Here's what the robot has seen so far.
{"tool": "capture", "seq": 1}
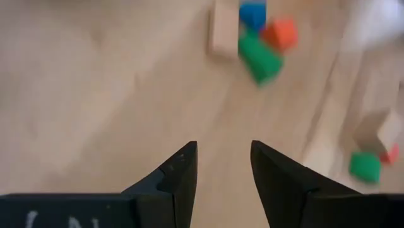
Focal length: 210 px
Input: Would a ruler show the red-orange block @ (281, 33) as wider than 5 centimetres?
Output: no
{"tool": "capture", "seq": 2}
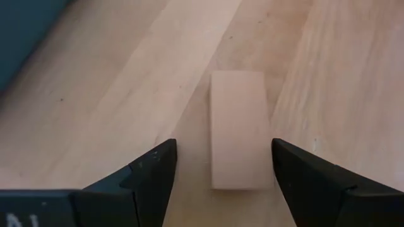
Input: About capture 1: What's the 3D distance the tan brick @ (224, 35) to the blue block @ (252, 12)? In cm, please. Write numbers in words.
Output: five centimetres
